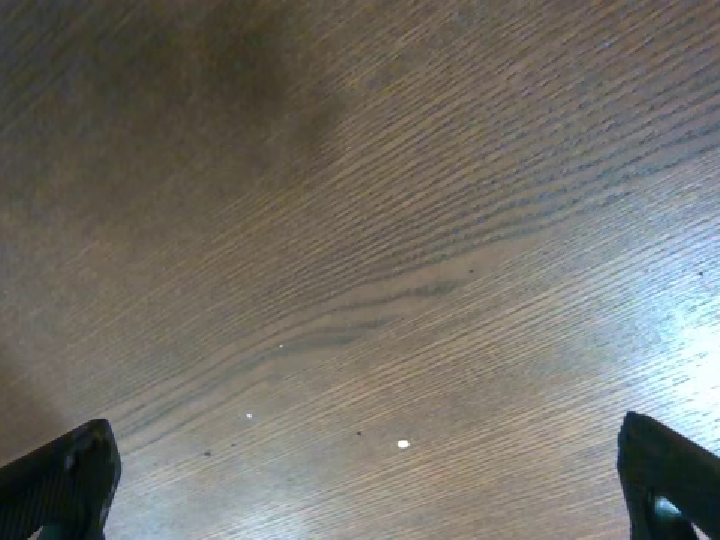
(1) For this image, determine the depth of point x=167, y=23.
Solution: Maybe 20 centimeters.
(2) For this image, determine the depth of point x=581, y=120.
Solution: Maybe 18 centimeters.
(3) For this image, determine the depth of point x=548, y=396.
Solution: Maybe 22 centimeters.
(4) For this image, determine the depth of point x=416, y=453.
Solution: Maybe 24 centimeters.
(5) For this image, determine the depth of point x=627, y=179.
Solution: Maybe 19 centimeters.
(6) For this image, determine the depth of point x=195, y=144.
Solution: Maybe 21 centimeters.
